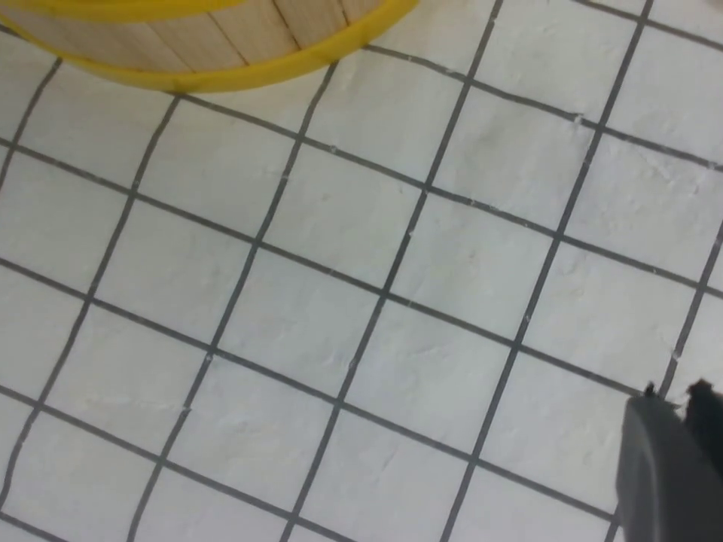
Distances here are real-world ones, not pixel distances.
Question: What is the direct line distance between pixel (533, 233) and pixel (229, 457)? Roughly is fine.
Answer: 5 inches

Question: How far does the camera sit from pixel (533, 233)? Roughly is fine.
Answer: 9 inches

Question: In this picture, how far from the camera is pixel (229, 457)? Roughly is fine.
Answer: 9 inches

